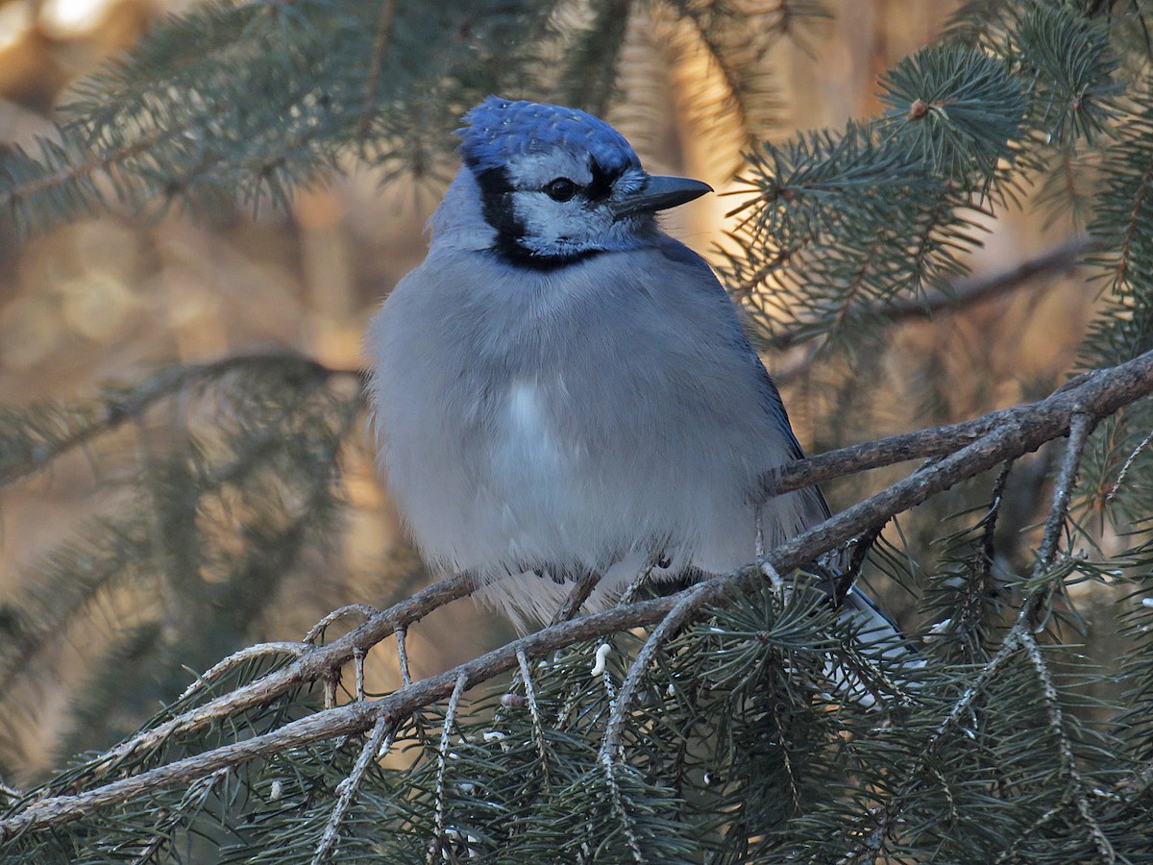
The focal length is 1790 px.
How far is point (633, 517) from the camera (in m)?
0.523
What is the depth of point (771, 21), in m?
0.611
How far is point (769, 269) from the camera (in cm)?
53.0
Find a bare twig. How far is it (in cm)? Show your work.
Pixel: (294, 670)
Opposite edges: (97, 771), (471, 580)
Apparent span = √((471 − 97)² + (771 − 580)²) = 420 px
Real span ≈ 10.5 cm
Distance = focal length × real span / apparent span = 1790 × 10.5 / 420 = 44.8 cm
